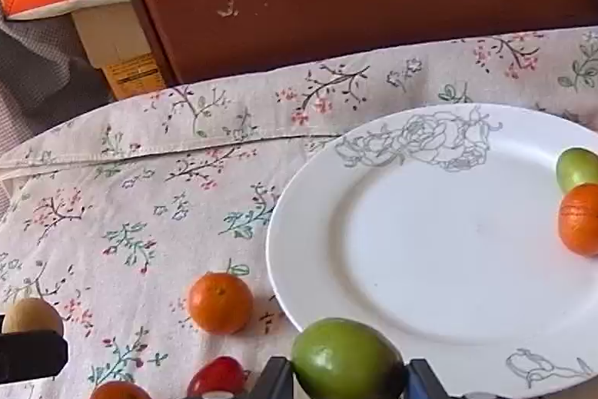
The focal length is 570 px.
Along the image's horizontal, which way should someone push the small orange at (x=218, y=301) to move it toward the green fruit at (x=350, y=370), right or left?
right
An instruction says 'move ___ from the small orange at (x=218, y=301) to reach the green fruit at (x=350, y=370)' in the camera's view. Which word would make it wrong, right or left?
left
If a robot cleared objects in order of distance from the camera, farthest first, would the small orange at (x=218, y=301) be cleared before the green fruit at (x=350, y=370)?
yes
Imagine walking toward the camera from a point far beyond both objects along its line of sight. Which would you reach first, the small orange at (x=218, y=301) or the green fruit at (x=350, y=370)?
the small orange
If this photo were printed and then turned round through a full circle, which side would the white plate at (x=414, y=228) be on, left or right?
right
